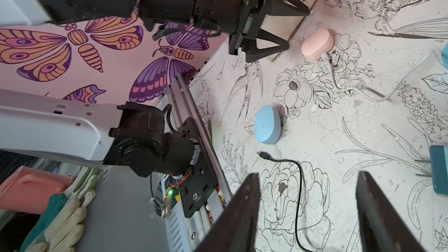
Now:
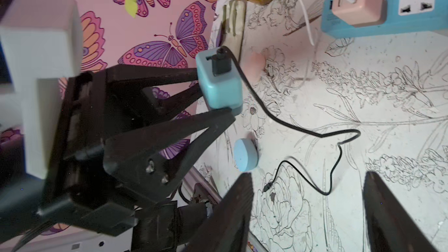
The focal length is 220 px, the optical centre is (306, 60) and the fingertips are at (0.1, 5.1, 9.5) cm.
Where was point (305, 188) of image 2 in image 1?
[332, 206]
